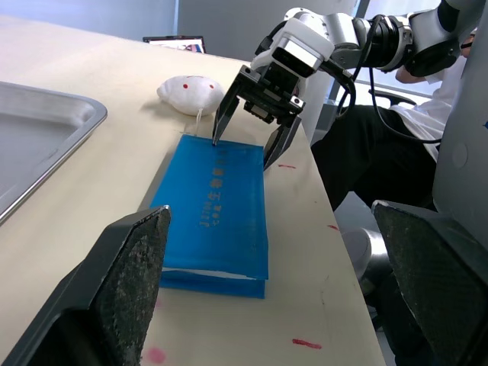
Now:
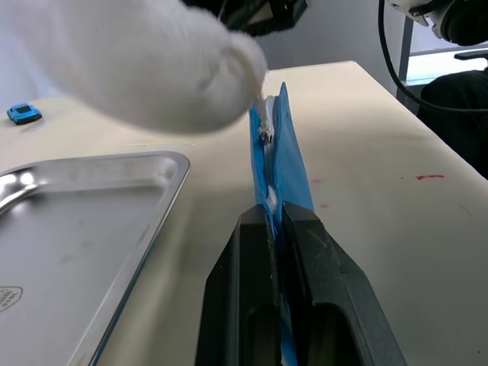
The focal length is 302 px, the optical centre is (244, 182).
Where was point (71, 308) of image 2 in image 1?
out of view
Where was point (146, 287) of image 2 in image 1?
[43, 195]
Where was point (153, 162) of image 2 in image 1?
[74, 104]
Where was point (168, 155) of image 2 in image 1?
[89, 102]
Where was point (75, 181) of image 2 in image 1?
out of view
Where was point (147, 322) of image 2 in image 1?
[38, 217]
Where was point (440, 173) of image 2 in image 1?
[294, 167]
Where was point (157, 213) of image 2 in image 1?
[66, 143]
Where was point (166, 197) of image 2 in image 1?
[78, 134]
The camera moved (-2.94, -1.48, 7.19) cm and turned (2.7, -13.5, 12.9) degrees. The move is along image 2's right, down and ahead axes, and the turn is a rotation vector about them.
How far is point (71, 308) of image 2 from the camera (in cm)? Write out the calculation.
Same point in image 1: out of view, so can't triangulate
Depth ≈ 17.7 cm
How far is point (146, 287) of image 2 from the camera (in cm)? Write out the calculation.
Same point in image 1: (43, 195)
Lens distortion: small
Corrected for the turn = (43, 195) rotated by (-2.7, 13.5, -12.9) degrees = (140, 239)
Shift in y = 239 − 287 = -48 px
Pixels from centre = 239 − 182 = 57 px
Depth = (focal length × move down − pixels from centre × move ahead) ÷ shift = (302 × (-1.48) − 57 × 7.19) ÷ (-48) = (-446.96 − 409.83) ÷ (-48) = -856.79 ÷ (-48) = 17.8 cm
